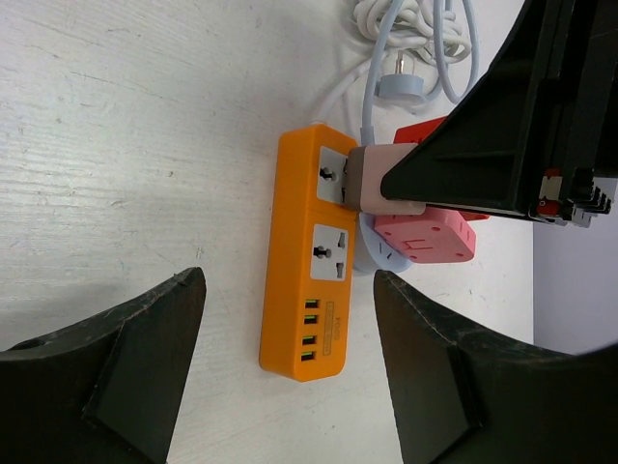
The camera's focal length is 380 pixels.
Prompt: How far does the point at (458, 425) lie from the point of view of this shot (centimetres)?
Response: 6.9 centimeters from the camera.

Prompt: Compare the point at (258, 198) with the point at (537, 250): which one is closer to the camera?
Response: The point at (258, 198) is closer to the camera.

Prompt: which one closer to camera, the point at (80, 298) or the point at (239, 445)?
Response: Pretty sure it's the point at (80, 298).

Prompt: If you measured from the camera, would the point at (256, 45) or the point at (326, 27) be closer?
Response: It looks like the point at (256, 45) is nearer.

